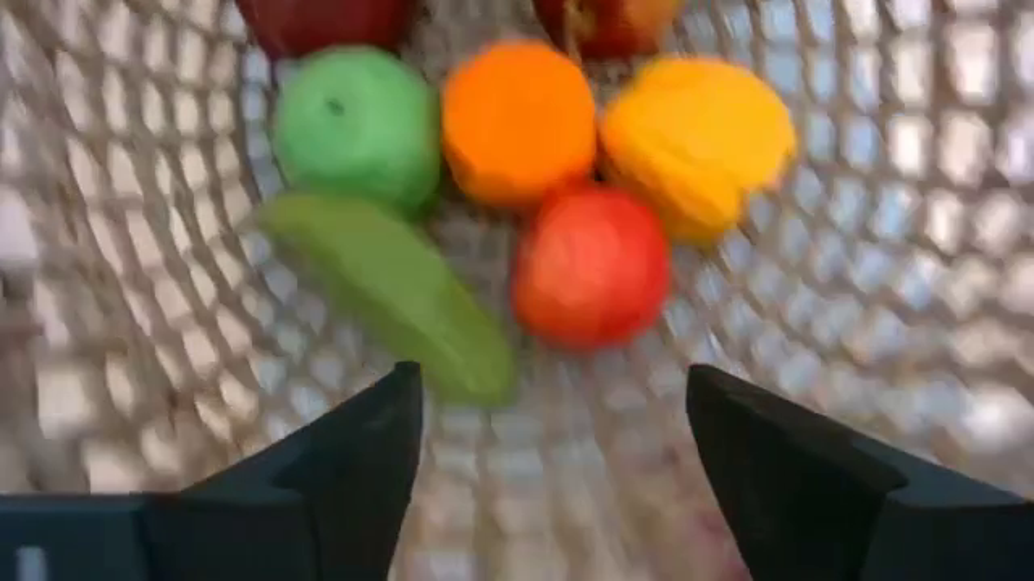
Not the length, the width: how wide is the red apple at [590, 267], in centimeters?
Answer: The red apple at [590, 267]: about 6.4 cm.
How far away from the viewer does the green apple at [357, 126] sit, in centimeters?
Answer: About 21.8 cm.
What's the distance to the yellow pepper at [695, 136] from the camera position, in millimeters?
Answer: 219 mm, roughly.
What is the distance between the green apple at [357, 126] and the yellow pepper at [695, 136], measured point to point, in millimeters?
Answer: About 142 mm.
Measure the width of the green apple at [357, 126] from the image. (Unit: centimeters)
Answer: It measures about 7.1 cm.
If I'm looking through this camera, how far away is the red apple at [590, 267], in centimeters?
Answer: Approximately 20.3 cm.
